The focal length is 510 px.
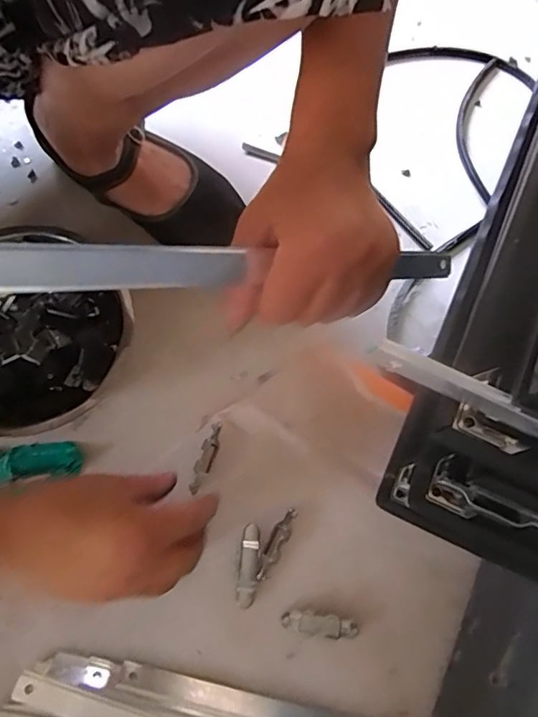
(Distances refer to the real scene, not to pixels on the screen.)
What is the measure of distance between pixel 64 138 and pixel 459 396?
0.396 meters

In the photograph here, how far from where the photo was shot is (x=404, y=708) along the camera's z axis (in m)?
0.383

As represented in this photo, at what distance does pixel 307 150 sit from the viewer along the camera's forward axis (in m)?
0.288

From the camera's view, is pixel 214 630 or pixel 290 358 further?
pixel 290 358

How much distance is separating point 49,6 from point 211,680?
0.423 meters

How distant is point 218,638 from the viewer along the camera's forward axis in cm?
38.8

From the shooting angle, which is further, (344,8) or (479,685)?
(479,685)

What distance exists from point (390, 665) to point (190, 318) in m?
0.329

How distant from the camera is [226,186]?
520mm

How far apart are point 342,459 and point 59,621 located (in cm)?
25.3

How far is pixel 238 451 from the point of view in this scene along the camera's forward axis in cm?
43.1

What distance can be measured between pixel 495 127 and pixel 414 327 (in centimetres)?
33.5

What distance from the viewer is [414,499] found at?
27.0 cm

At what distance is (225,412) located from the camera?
1.464 feet

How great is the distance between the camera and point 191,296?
48.6 centimetres

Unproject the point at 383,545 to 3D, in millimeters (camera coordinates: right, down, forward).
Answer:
(92, 151, 415)

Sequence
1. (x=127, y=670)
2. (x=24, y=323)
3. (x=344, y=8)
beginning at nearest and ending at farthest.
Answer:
(x=344, y=8) < (x=127, y=670) < (x=24, y=323)

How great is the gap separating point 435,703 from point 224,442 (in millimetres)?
252

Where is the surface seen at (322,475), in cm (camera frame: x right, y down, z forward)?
(4.5, 9.8, 43.1)

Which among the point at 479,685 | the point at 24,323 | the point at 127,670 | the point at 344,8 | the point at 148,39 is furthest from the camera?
the point at 24,323

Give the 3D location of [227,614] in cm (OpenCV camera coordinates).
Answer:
(-3.2, 19.6, 39.4)

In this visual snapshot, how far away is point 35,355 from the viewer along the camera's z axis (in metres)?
0.440

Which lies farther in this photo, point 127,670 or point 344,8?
point 127,670
